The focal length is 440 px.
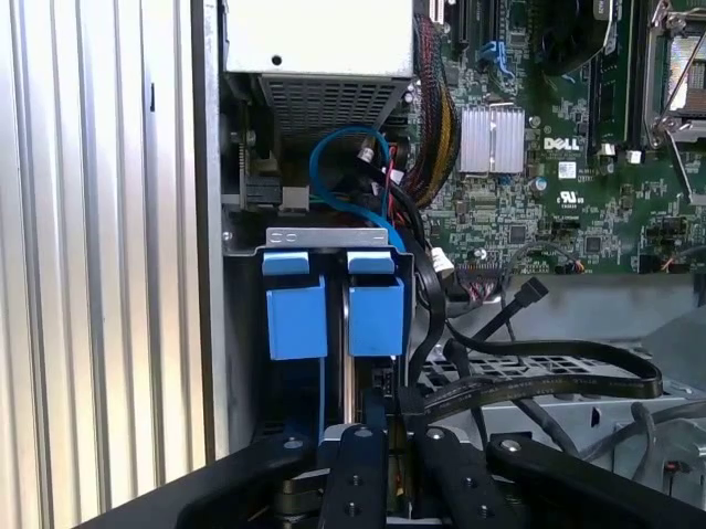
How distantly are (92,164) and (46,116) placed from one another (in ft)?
0.133

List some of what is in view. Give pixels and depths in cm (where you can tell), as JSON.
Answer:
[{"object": "heat sink", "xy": [491, 139], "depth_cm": 29.2}, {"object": "flat black disk wire", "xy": [552, 381]}]

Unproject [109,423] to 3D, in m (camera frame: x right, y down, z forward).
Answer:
(-0.172, 0.112, 0.305)

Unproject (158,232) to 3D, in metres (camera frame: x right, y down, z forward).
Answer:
(-0.134, -0.022, 0.301)

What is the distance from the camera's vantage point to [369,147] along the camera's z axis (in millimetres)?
226

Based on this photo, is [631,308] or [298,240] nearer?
[298,240]

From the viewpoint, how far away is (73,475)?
0.304 meters

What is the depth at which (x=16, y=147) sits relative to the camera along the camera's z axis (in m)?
0.285

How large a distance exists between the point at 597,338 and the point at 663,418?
134 millimetres

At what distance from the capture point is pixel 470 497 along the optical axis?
0.275 ft

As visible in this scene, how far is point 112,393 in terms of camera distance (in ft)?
0.996

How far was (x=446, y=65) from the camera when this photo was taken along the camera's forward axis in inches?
11.44

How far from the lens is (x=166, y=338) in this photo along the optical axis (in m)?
0.306

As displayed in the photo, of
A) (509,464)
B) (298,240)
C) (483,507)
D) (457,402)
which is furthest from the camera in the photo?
(457,402)

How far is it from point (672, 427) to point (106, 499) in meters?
0.354

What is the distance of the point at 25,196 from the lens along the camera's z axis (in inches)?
11.34

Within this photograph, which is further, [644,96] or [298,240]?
[644,96]
